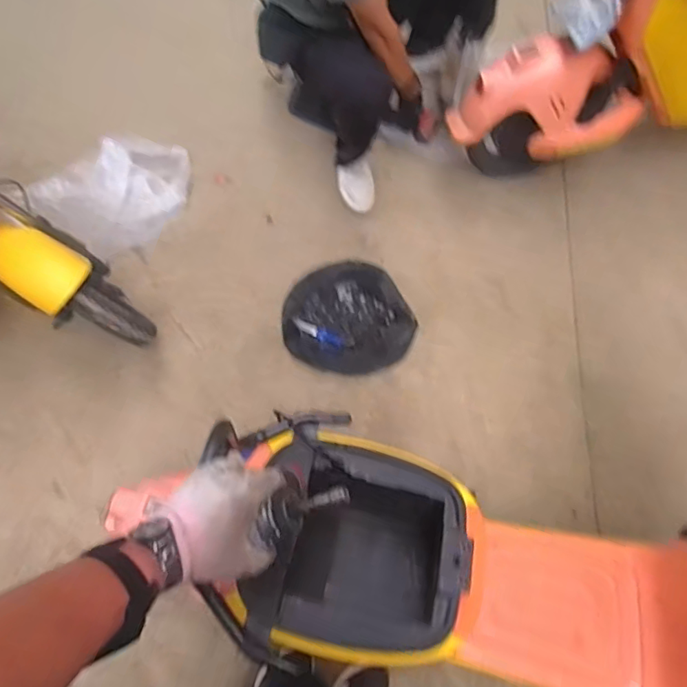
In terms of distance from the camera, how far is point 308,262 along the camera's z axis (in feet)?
4.803

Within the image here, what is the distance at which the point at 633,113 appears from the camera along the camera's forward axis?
124.2 cm

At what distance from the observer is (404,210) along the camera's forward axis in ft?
4.867

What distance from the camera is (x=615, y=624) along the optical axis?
0.952m

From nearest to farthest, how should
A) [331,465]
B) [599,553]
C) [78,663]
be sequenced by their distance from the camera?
[78,663] → [331,465] → [599,553]

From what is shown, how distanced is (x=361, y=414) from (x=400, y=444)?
0.418ft

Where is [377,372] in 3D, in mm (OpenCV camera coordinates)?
(92, 76, 1399)

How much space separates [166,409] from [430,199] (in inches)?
36.20

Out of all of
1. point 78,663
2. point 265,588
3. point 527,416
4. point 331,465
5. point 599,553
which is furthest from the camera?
point 527,416

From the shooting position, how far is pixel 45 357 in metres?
1.354

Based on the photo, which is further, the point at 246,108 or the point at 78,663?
the point at 246,108

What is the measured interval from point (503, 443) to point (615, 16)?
0.981 meters

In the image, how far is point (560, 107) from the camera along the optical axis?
1218 millimetres

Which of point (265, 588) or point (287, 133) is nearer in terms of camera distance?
point (265, 588)

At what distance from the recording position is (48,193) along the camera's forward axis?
4.830 ft

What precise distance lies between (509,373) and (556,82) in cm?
71.2

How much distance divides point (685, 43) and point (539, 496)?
105.1 centimetres

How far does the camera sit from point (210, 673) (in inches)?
46.80

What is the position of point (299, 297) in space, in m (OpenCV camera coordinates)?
(-0.120, -0.129, 1.427)

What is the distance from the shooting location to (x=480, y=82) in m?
1.220

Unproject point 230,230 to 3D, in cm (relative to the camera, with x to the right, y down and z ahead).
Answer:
(-32.4, -32.9, 150.2)

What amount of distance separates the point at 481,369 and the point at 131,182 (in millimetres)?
1121
